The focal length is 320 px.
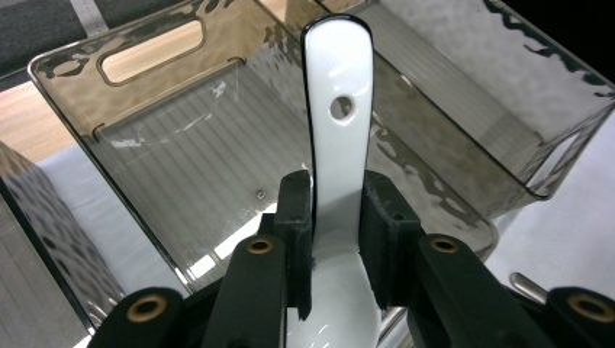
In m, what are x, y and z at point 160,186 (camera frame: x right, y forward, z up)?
(-0.113, 0.241, -0.009)

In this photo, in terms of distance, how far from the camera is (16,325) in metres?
0.191

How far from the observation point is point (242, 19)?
266 mm

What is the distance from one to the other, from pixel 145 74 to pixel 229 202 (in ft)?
0.402

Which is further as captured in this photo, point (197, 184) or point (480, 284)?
point (197, 184)

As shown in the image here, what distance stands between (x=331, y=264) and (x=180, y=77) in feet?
0.801

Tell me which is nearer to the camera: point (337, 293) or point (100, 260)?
point (337, 293)

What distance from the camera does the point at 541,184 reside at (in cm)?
22.8

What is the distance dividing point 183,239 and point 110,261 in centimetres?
4.9

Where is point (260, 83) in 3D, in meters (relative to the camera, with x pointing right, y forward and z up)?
(-0.045, 0.298, 0.086)

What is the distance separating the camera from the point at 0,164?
0.166m

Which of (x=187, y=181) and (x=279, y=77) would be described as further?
(x=279, y=77)

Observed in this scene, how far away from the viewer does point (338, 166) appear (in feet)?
0.297

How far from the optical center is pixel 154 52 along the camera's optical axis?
24.0 centimetres

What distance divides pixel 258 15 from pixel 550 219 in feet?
1.034

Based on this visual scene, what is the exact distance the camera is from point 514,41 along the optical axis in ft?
0.974

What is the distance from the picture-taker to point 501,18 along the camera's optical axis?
0.965 ft
